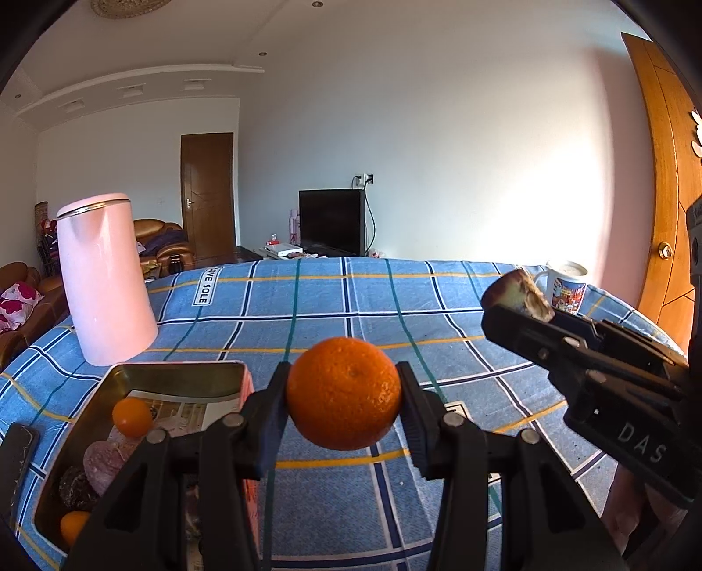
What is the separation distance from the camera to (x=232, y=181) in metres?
3.879

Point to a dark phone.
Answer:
(17, 453)

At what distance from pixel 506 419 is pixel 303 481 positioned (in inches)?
7.36

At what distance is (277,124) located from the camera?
8.324 feet

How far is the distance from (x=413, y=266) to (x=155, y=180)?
4.233 metres

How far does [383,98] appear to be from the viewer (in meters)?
1.389

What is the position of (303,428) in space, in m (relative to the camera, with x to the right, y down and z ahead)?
(-0.015, 0.046, 0.089)

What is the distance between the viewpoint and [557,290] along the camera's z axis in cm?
37.9

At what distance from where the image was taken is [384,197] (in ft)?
5.393

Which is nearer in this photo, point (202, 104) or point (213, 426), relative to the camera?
point (213, 426)

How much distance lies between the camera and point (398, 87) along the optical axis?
127.0cm

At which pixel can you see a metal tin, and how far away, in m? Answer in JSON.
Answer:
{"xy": [175, 374], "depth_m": 0.204}

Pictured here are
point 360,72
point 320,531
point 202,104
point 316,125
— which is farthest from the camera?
point 202,104

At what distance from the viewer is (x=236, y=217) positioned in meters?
4.136

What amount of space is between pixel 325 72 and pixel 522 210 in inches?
78.64

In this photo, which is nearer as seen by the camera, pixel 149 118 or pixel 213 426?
pixel 213 426

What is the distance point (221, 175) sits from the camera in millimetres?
3718

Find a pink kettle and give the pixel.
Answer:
[105, 281]

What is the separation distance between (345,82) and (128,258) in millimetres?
2134

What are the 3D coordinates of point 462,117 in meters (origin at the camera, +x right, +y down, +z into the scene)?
(0.619, -0.951, 1.058)

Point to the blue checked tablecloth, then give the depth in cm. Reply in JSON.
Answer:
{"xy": [395, 308], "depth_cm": 41.0}
